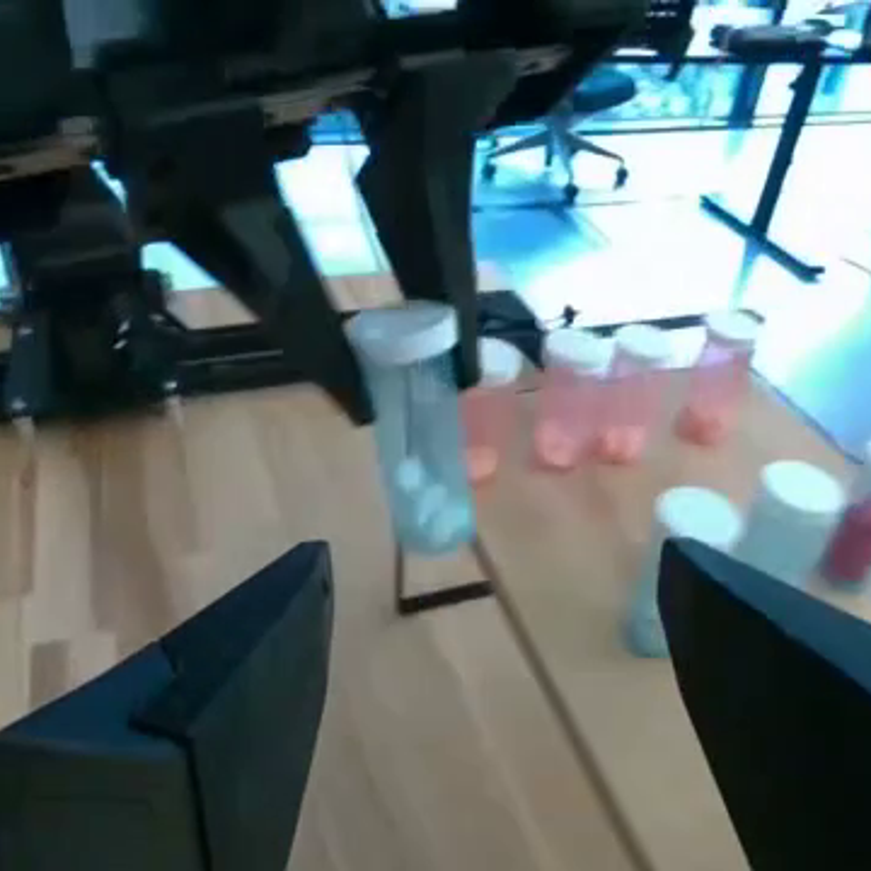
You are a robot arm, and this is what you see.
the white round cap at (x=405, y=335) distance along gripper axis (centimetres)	8.7
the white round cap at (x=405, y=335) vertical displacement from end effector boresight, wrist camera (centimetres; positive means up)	+1.2
